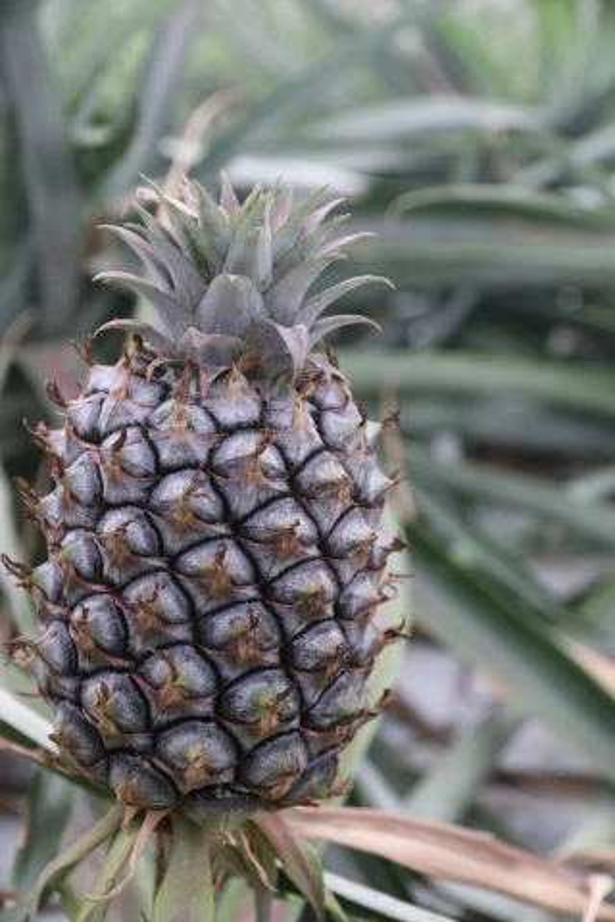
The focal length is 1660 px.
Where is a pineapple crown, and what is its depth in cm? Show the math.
Pixel: (235, 277)
Opposite edges: (97, 277), (385, 281)
Size in pixels = √((385 - 97)² + (281 - 277)²) = 288 px
True size ≈ 9.9 cm
Depth = focal length × true size / size in pixels = 1660 × 9.9 / 288 = 57.1 cm
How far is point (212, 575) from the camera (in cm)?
54.5
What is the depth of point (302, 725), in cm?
57.7
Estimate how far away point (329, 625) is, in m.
0.564
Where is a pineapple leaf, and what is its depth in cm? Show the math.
Pixel: (158, 300)
Opposite edges: (100, 273), (187, 327)
Size in pixels = √((187 - 100)² + (327 - 273)²) = 102 px
True size ≈ 3.6 cm
Depth = focal length × true size / size in pixels = 1660 × 3.6 / 102 = 58.6 cm
